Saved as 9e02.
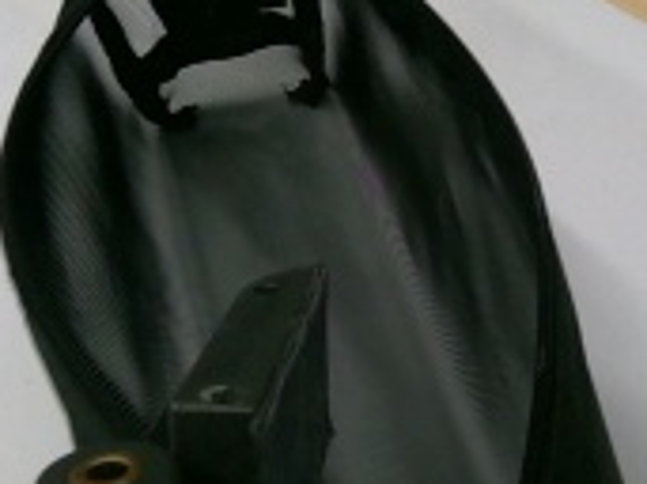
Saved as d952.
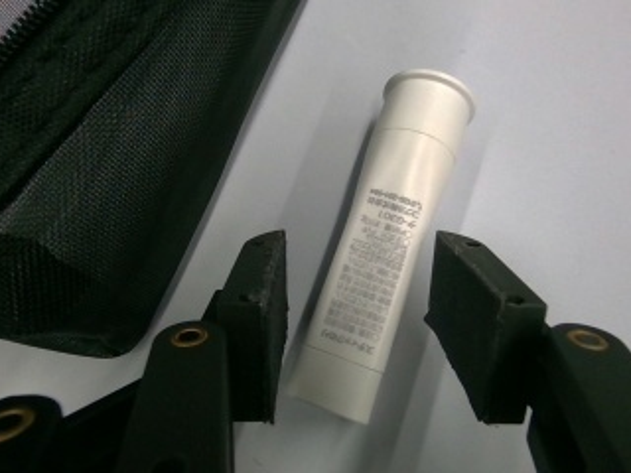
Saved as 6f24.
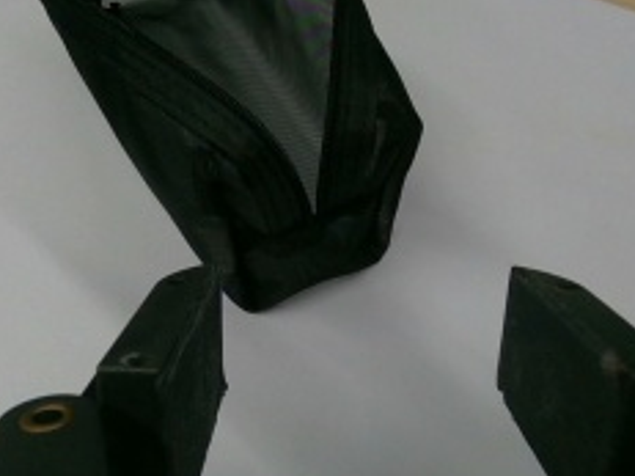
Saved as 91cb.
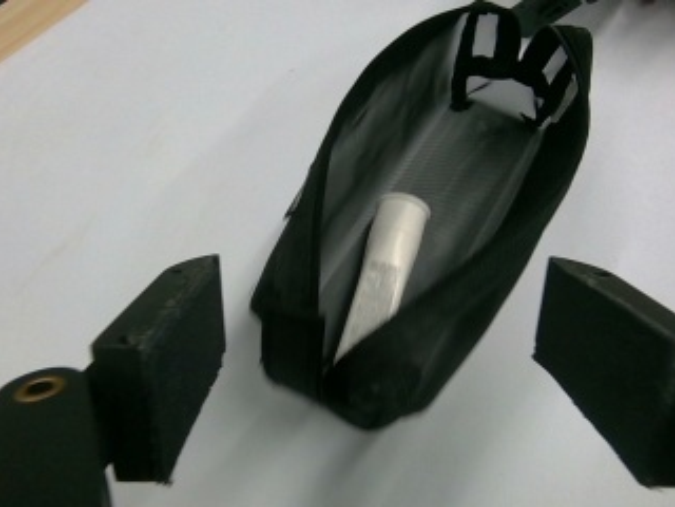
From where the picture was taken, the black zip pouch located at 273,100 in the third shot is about 25.6 centimetres away.
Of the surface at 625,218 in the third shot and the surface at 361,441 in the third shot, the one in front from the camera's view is the surface at 361,441 in the third shot.
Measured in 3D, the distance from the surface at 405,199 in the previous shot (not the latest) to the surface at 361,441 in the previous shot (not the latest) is 9.2 centimetres.
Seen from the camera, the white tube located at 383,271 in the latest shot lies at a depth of 22.6 centimetres.
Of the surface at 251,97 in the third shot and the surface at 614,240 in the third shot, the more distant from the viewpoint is the surface at 251,97 in the third shot.
